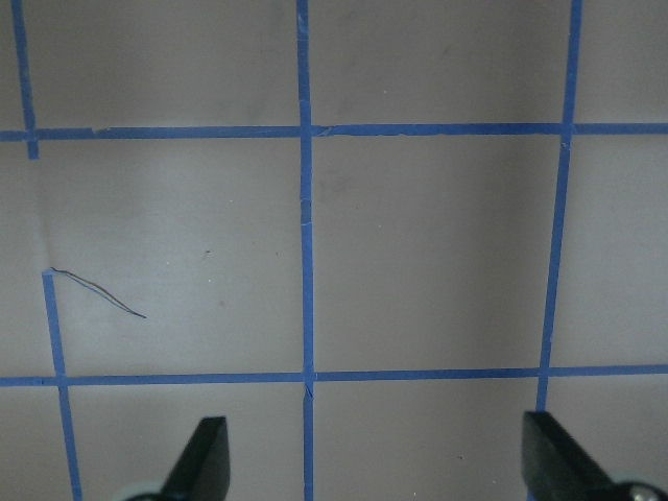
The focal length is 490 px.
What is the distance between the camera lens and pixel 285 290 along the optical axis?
0.472m

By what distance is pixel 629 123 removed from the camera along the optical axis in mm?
446

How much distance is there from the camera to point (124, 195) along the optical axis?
17.69 inches

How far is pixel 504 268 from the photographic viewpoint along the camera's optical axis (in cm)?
47.3

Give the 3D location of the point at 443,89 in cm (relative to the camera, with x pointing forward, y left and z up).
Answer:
(43.6, -9.6, 14.5)

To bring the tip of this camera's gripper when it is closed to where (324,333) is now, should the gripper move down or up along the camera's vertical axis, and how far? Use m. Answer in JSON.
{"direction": "down", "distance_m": 0.025}

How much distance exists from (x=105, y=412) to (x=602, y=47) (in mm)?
591

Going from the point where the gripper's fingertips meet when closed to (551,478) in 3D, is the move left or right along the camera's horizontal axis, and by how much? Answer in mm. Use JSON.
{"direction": "right", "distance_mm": 44}

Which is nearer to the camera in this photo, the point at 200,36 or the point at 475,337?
the point at 200,36

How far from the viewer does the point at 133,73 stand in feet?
1.401

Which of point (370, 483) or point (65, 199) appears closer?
point (65, 199)

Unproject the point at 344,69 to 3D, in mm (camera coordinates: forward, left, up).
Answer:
(431, -8, 161)

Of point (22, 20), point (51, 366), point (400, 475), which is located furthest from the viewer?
point (400, 475)

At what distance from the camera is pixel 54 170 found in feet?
1.453

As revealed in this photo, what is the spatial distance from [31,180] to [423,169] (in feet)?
1.182

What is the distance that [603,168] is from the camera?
17.89 inches

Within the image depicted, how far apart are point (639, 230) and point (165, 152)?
454mm

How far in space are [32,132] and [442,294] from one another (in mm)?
408

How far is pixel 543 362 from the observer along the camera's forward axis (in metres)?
0.495

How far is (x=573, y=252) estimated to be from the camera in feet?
1.545

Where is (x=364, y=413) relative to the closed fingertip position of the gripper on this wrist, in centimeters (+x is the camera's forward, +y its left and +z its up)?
(34.2, -1.8, -11.1)

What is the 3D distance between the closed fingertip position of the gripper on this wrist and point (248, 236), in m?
0.323

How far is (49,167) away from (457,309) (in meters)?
0.407

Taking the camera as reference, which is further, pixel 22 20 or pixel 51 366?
pixel 51 366

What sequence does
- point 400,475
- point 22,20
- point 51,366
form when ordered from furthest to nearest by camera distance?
point 400,475
point 51,366
point 22,20

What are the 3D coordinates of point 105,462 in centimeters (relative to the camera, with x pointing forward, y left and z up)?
(50.8, 24.2, -22.3)

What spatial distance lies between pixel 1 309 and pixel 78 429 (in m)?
0.144
